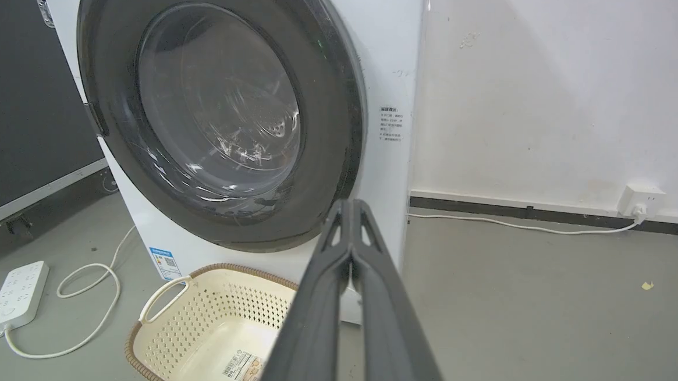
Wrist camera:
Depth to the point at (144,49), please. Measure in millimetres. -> around 450 millimetres
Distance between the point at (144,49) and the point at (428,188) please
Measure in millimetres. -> around 864 millimetres
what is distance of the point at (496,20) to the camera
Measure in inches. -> around 28 inches
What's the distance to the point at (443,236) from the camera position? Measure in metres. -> around 0.91 metres
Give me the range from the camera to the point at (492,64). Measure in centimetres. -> around 77 centimetres
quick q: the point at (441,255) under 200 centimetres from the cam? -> yep
